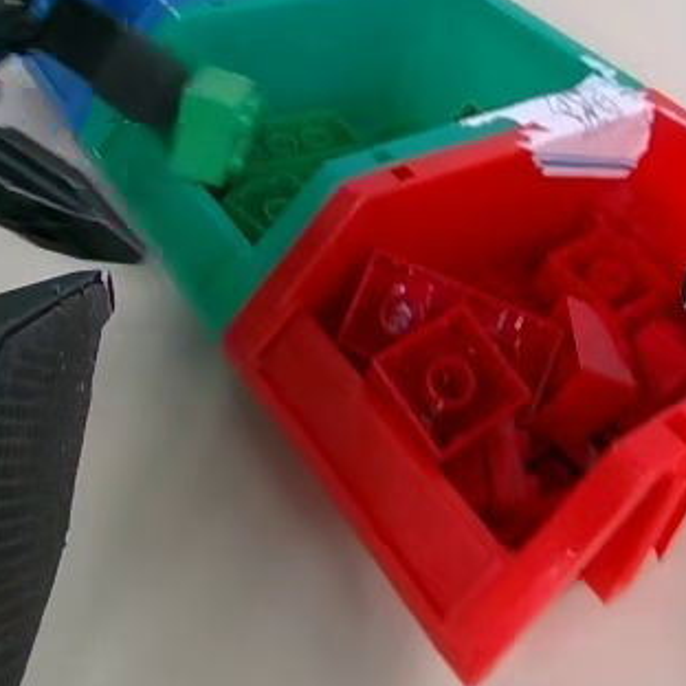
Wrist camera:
Q1. Measure the width of the green block at (x=212, y=126) from the image. Give it in mm.
A1. 24 mm.

Q2. how far away is the green block at (x=212, y=126) from the camera in this shot
Give it in mm.
A2. 270 mm.

Q3. Give the true size of the green block at (x=212, y=126) along its longest axis. Give it in mm.
A3. 36 mm.

